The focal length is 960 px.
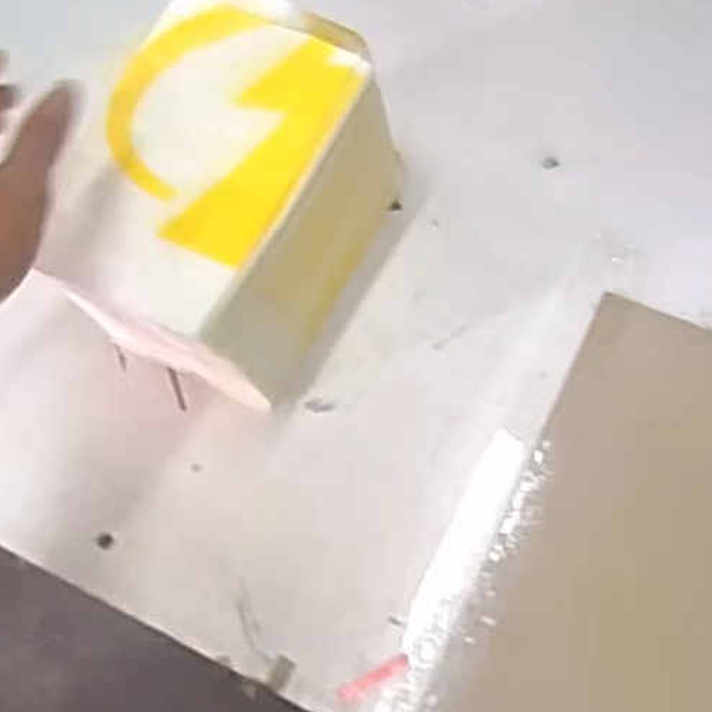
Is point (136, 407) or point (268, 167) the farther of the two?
point (136, 407)

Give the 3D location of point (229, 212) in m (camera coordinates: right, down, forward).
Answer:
(-0.064, -0.074, 0.494)

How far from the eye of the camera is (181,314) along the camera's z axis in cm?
47.3

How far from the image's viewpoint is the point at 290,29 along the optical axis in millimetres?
513

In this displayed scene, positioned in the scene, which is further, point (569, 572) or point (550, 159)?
point (550, 159)

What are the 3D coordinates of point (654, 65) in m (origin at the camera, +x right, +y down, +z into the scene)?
(0.216, -0.210, 0.659)

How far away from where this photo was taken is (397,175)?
2.108 feet

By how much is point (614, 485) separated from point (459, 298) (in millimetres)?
148

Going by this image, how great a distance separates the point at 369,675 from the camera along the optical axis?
53.0 cm

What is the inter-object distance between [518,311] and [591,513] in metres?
0.13

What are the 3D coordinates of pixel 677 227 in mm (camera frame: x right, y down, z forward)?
(211, -83, 604)

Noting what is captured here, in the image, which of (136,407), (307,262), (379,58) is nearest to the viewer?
(307,262)

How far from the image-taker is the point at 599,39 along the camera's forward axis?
0.67m

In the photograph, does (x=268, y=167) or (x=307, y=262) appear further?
(x=307, y=262)

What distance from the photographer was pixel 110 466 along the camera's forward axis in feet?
1.96

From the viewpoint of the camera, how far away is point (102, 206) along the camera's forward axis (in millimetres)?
504

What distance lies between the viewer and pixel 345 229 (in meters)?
0.58

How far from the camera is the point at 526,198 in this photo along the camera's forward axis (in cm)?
62.4

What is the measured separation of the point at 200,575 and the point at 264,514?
0.05 m

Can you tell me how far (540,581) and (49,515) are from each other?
28.6cm

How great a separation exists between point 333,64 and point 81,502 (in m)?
0.29

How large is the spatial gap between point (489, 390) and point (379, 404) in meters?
0.07

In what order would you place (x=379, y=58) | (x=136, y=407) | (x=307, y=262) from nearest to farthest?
(x=307, y=262) < (x=136, y=407) < (x=379, y=58)
